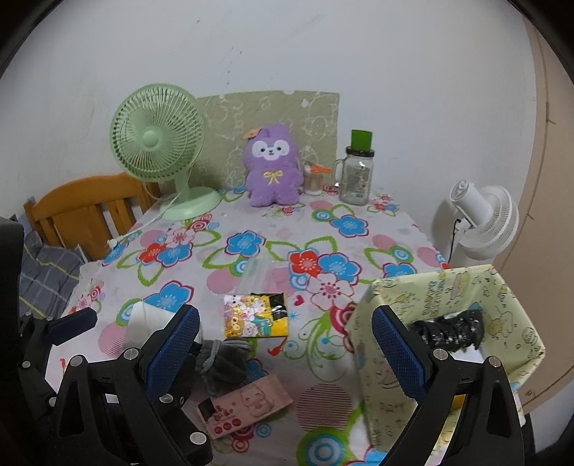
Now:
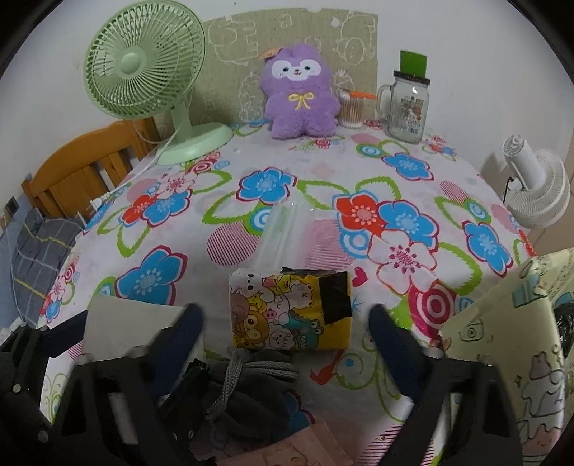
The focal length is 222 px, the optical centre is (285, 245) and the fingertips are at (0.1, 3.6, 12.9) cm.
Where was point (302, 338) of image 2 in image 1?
[262, 328]
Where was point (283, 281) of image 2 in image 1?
[251, 298]
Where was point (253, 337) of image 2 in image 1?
[236, 329]
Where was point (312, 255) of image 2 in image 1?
[270, 289]
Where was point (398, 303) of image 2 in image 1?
[322, 315]
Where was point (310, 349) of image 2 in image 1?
[266, 335]
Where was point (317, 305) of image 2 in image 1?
[268, 310]
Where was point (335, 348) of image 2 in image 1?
[281, 335]
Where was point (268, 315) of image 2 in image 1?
[244, 316]
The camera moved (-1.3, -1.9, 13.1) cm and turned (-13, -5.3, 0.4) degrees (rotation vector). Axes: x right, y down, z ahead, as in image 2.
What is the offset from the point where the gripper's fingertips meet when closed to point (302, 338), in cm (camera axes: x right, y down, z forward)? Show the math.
Match in image 1: (262, 328)
Lens distortion: small
With the camera's turn undone = (262, 328) rotated by (13, 5.3, -0.4) degrees = (284, 274)
Disparity in y = 274 - 338 = -64 px
Pixels from centre = 274 - 245 = 29 px
Depth = (focal length × move down - pixels from centre × move ahead) / disparity = (222 × (-1.9) - 29 × 13.1) / (-64) = (-421.8 - 379.9) / (-64) = -801.7 / (-64) = 12.5 cm
Right of the camera ≈ 1.1 cm
Down from the camera ≈ 5.6 cm
From the fingertips = (right, down, depth) - fingertips = (1.1, 5.6, 12.5) - (0.1, 3.6, 12.9) = (1.0, 2.0, -0.4) cm
Between the fingers? maybe
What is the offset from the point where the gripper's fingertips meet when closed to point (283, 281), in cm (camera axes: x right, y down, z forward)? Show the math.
Match in image 1: (251, 298)
Lens distortion: small
With the camera's turn undone = (251, 298) rotated by (13, 5.3, -0.4) degrees = (273, 247)
Disparity in y = 247 - 281 = -34 px
Pixels from centre = 247 - 245 = 2 px
Depth = (focal length × move down - pixels from centre × move ahead) / disparity = (222 × (-1.9) - 2 × 13.1) / (-34) = (-421.8 - 26.2) / (-34) = -448 / (-34) = 13.2 cm
Right of the camera = (x - centre x) × depth / focal length = (283 - 285) × 13.2 / 222 = -0.1 cm
Down from the camera = (y - centre y) × depth / focal length = (281 - 245) × 13.2 / 222 = 2.1 cm
From the fingertips = (right, down, depth) - fingertips = (-0.1, 2.1, 13.2) - (0.1, 3.6, 12.9) = (-0.2, -1.5, 0.3) cm
Between the fingers? maybe
